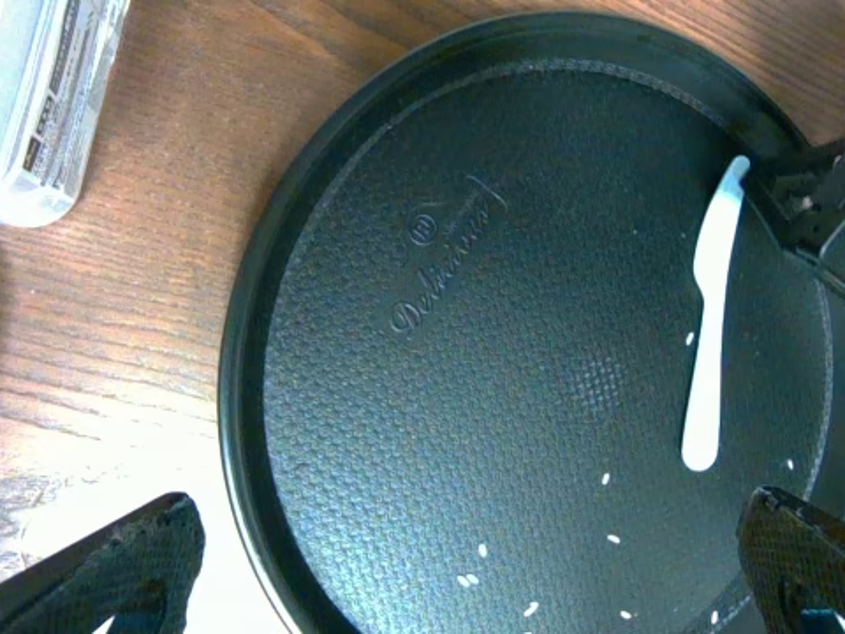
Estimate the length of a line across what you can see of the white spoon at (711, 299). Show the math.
Real size ≈ 16.3 cm
Edges: (693, 469), (726, 171)
Size in the image = √((726 - 693)² + (469 - 171)²) = 300 px
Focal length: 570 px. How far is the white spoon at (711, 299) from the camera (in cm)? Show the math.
Depth = focal length · real size / size in the image = 570 · 16.3 / 300 = 31.0 cm
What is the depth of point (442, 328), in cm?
26.2
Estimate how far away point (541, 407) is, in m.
0.278
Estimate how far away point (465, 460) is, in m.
0.265
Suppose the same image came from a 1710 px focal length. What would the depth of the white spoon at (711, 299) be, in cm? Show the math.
Depth = focal length · real size / size in the image = 1710 · 16.3 / 300 = 92.9 cm
